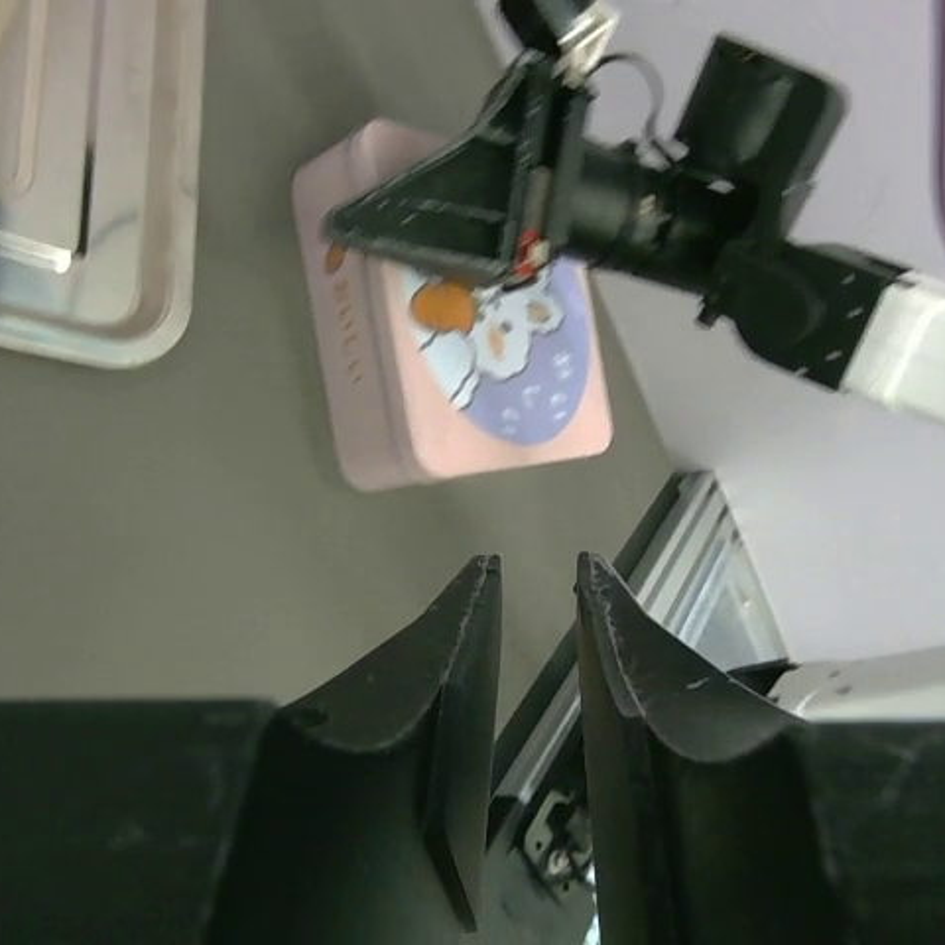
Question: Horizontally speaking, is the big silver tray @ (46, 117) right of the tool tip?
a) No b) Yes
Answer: a

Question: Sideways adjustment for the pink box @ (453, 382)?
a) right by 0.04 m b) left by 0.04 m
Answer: b

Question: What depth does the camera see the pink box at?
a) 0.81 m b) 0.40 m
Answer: b

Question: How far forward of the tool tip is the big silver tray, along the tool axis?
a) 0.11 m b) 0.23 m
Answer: b

